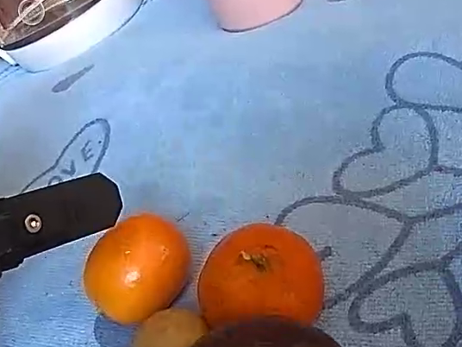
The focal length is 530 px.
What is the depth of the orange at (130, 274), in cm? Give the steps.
Actual size ~ 3.9 cm
Opposite edges: (97, 308), (177, 228)
Apparent size = sqrt((177 - 97)**2 + (308 - 228)**2) = 113 px
Depth = focal length * actual size / apparent size = 530 * 3.9 / 113 = 18.3 cm
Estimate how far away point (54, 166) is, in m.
0.299
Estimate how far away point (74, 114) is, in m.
0.333
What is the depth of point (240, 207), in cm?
21.6
